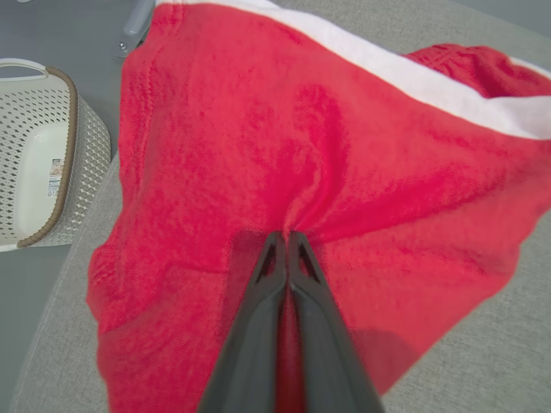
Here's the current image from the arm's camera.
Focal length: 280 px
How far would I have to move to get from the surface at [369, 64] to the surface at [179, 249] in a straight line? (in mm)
110 millimeters.
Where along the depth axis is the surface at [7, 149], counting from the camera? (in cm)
52.2 centimeters.
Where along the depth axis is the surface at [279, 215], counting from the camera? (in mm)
115 millimeters.
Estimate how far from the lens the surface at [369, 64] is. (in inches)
4.6 inches.
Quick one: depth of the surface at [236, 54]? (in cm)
11.5 centimeters.
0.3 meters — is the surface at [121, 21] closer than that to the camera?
No.
